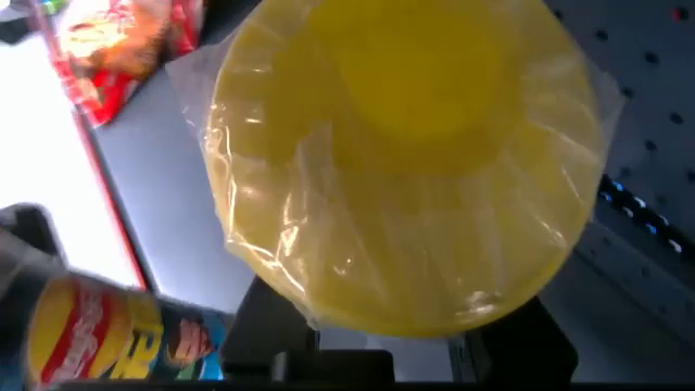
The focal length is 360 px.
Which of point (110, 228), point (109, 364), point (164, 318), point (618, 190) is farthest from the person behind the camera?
point (110, 228)

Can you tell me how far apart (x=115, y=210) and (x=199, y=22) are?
25.6cm

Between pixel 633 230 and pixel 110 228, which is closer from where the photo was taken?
pixel 633 230

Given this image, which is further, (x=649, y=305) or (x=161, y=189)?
(x=161, y=189)

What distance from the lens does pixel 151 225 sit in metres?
0.36

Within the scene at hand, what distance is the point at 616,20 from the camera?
0.573 ft

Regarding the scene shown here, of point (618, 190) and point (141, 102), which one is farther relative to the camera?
point (141, 102)

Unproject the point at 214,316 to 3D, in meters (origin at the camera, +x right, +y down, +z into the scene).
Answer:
(-0.087, 0.082, 0.236)

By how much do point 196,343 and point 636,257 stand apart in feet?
0.94

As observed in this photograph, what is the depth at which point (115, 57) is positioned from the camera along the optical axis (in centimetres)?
42.3

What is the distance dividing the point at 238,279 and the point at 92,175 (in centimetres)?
23.6

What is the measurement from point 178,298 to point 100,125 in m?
0.27

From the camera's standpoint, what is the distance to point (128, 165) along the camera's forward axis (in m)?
0.40

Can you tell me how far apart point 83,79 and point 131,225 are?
210mm

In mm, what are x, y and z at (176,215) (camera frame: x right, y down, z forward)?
(-169, 22, 356)

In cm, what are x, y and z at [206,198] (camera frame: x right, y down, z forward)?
(-14.0, 0.4, 35.9)

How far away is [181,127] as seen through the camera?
41.3 cm

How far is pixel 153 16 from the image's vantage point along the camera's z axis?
41.6 centimetres

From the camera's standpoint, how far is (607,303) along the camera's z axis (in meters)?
0.26

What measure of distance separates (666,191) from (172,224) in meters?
0.39

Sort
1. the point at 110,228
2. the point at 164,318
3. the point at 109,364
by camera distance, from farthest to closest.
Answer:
the point at 110,228 → the point at 164,318 → the point at 109,364

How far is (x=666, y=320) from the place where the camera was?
237 mm

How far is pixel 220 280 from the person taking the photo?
31.5 cm
